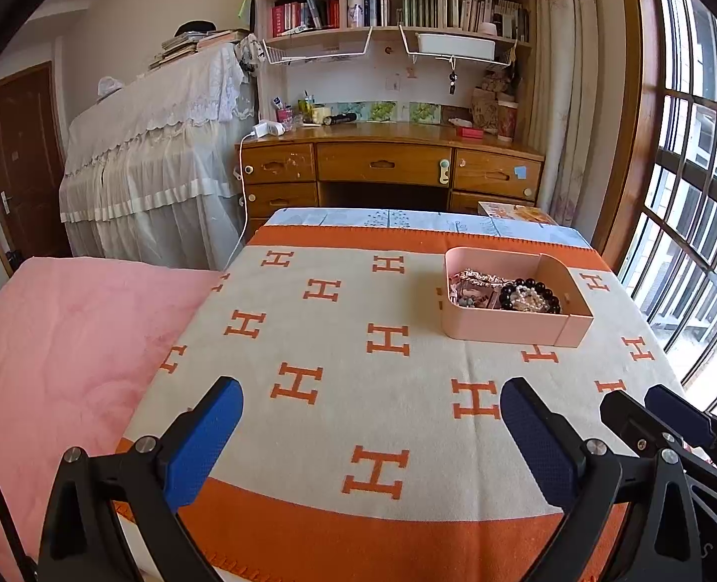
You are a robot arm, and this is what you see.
Query: What's the camera's distance to pixel (x=409, y=185)?
A. 730mm B. 1096mm
Result: B
Query: pixel (x=157, y=252) vs pixel (x=505, y=464), which is further away
A. pixel (x=505, y=464) B. pixel (x=157, y=252)
Result: B
Query: Work out which of pixel (x=151, y=400) and pixel (x=103, y=299) is closer to the camera.
A. pixel (x=151, y=400) B. pixel (x=103, y=299)
Result: A
Query: Does pixel (x=347, y=453) lie farther from the camera than pixel (x=331, y=83)?
A. Yes B. No
Result: B
